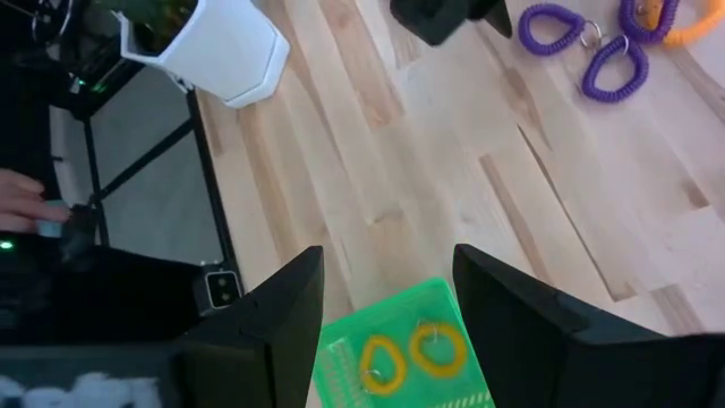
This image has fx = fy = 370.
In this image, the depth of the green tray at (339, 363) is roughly 37.3 centimetres.
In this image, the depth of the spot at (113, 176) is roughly 211.0 centimetres.
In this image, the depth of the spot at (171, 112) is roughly 192.8 centimetres.
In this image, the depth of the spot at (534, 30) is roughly 33.9 centimetres.
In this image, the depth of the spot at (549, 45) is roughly 32.5 centimetres.
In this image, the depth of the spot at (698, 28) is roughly 28.0 centimetres.
